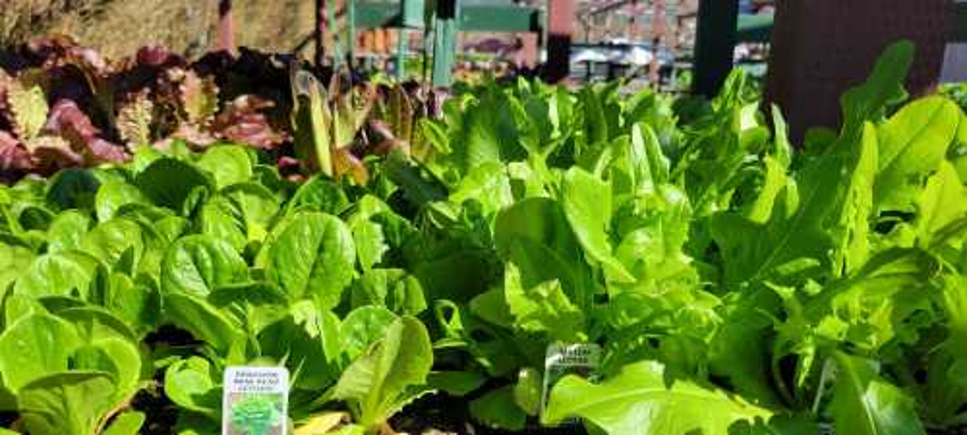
Estimate how far from the lens the dark red lettuce leaf located at 82,134 is. (in centimetres) Number only. -> 209
the depth at the plastic plant tag located at 569,366? (in centimetres) Number only. -> 132
How far back is pixel 871,18 relative to pixel 556,234, as seen by the camera? (in centimetres) Number only. -> 41
